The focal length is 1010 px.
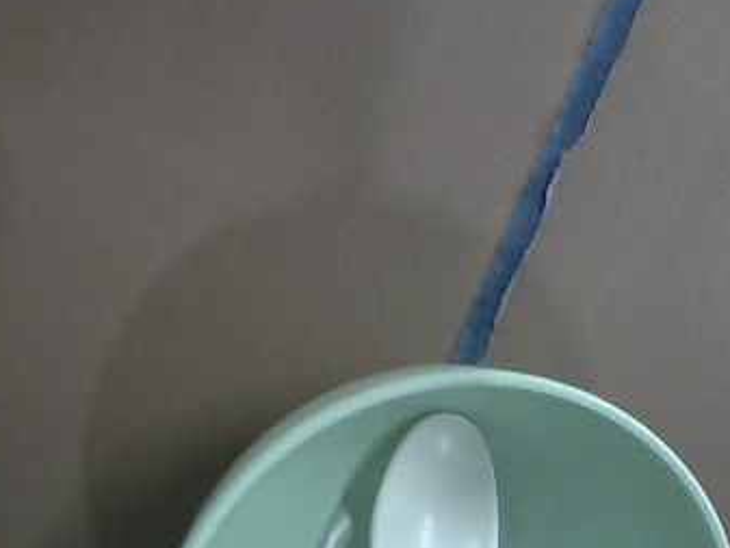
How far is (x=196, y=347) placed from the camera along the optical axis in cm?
25.5

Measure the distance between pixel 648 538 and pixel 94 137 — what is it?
6.39 inches

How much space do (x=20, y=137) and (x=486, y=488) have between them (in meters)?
0.14

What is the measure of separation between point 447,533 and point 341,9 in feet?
0.44

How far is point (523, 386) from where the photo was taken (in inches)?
8.29

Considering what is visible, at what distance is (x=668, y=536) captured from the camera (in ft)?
0.77

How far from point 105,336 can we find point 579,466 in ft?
0.39

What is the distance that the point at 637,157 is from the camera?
269mm

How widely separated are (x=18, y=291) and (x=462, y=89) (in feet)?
0.40

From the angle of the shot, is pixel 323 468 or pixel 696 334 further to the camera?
pixel 696 334

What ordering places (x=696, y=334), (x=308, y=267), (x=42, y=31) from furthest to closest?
(x=696, y=334), (x=308, y=267), (x=42, y=31)

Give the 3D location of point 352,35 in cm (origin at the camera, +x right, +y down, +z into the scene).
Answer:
(-0.3, -6.0, 25.0)

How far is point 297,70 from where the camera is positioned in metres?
0.25

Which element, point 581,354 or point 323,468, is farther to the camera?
point 581,354

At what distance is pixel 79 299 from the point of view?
0.814ft

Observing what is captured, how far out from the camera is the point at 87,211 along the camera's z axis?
0.24 metres

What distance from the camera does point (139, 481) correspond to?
10.17 inches

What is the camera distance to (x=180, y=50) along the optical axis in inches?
9.55

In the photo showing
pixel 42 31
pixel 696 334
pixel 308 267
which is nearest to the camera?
pixel 42 31

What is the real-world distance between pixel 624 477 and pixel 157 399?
11.5 cm

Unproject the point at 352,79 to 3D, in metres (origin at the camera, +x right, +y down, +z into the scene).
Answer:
(-0.003, -0.049, 0.252)

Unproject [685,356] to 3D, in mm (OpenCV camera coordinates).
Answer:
(89, 23, 282)

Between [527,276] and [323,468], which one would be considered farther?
[527,276]
